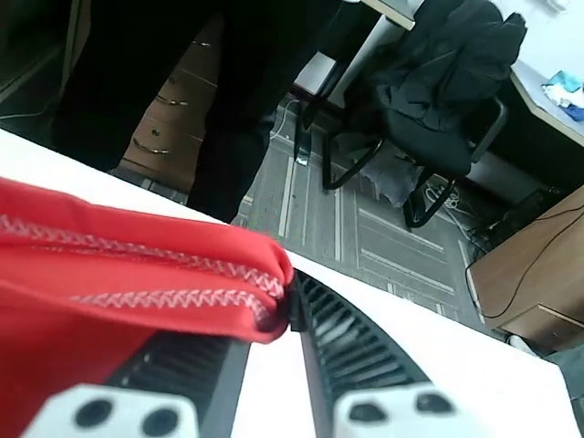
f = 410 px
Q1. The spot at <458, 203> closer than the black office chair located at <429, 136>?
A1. no

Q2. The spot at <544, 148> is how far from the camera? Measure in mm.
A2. 1726

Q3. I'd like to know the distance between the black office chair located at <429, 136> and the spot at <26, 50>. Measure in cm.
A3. 134.8

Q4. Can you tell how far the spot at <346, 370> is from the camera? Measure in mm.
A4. 88

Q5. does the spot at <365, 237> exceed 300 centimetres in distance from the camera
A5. no

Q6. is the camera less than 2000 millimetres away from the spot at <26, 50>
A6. yes

